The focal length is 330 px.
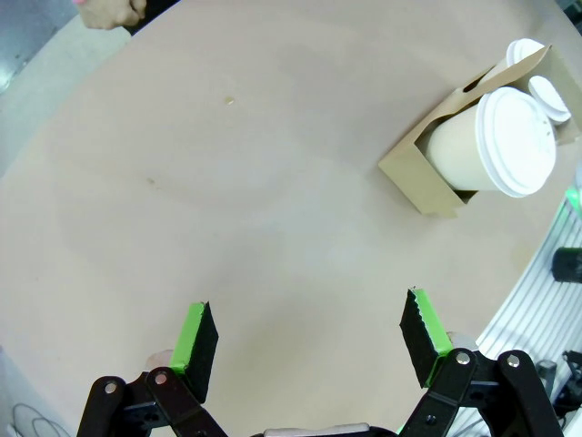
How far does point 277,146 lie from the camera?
365 mm

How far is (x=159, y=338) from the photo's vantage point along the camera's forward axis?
0.337 m

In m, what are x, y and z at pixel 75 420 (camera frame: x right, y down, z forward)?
(-0.288, 0.262, 0.314)

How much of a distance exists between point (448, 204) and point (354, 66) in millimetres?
209

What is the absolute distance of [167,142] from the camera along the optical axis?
1.151 feet

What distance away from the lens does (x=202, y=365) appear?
11.2cm

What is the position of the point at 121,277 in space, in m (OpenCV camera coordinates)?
(-0.192, 0.061, 0.337)

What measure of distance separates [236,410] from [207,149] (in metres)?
0.303

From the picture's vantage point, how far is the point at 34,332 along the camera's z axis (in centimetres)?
31.6

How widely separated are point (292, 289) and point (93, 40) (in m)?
1.567

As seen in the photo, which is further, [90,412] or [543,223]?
[543,223]

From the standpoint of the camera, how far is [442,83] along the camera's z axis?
0.395 metres

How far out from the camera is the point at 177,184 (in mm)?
350

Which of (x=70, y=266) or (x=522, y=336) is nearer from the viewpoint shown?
(x=70, y=266)

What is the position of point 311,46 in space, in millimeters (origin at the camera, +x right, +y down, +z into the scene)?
(26, -223, 376)

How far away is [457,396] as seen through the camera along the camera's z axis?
0.076 metres

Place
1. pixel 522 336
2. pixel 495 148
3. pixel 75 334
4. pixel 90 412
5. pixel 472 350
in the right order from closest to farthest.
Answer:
pixel 90 412 < pixel 472 350 < pixel 495 148 < pixel 75 334 < pixel 522 336

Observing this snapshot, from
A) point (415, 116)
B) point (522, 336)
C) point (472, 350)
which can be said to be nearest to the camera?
point (472, 350)

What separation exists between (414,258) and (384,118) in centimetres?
17.3

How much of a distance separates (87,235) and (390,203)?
359 mm

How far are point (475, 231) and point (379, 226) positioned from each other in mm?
141

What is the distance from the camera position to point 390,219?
37.4cm

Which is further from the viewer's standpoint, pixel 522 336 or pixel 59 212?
pixel 522 336
